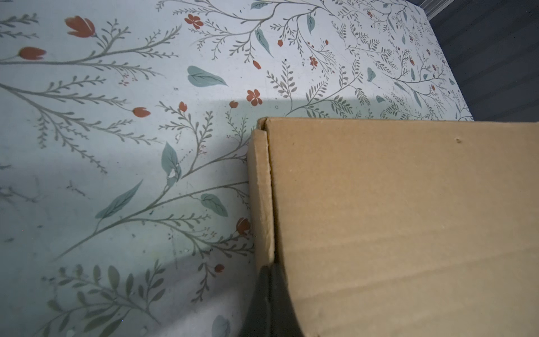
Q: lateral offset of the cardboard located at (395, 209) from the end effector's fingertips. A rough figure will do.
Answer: That's 8 cm to the right.
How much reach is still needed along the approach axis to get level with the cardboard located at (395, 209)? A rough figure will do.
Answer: Approx. 4 cm.
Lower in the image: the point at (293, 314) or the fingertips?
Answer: In the image, the point at (293, 314) appears lower than the fingertips.
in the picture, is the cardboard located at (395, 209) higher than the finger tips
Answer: Yes.
